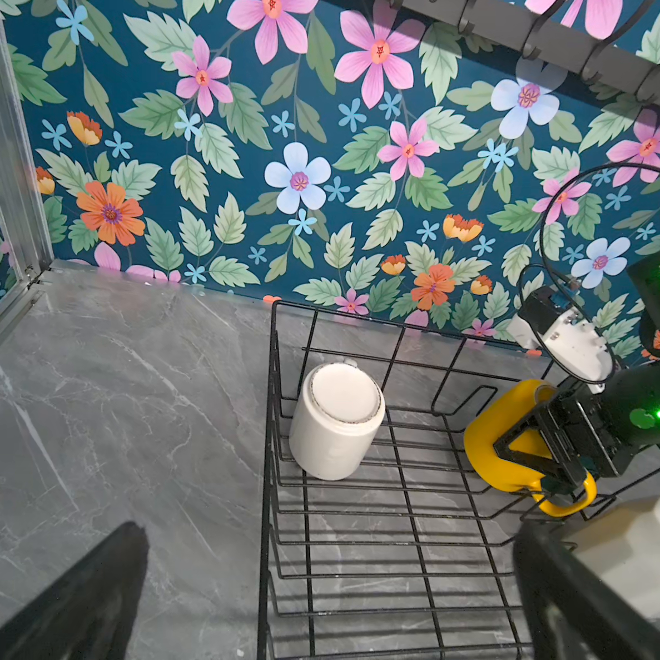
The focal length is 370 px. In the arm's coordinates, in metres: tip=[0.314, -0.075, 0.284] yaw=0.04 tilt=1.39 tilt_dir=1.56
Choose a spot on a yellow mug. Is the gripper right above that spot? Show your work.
Yellow mug: pixel (484, 443)
Going straight down, the gripper lands: below the image
Error right in the image ≈ 0.207 m
Error up in the image ≈ 0.189 m
Image right, in the arm's axes = (cos(yaw), sin(yaw)) = (cos(0.04), sin(0.04)) = (0.999, 0.040)
Image up, in the arm's axes = (-sin(yaw), cos(yaw)) = (-0.040, 0.999)
Move = error right × image right + error up × image up = 0.207 × (0.999, 0.040) + 0.189 × (-0.040, 0.999) = (0.199, 0.197) m
New position = tip + move = (0.314, -0.075) + (0.199, 0.197) = (0.513, 0.122) m
Distance to move = √(0.199² + 0.197²) = 0.280 m
Lined up (within 0.02 m)? 0.280 ≥ 0.02, so no
